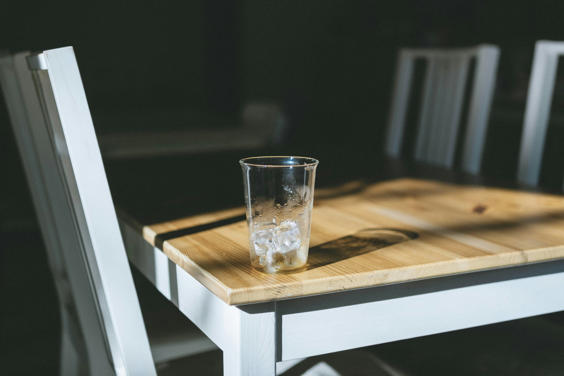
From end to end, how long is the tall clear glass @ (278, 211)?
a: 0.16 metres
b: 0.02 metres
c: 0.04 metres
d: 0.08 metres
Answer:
a
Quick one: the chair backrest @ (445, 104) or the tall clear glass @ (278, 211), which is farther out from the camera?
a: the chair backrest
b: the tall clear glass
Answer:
a
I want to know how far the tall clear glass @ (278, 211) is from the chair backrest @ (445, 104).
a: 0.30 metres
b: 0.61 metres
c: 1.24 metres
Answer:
c
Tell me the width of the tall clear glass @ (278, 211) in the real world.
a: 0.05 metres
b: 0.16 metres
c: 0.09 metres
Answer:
c
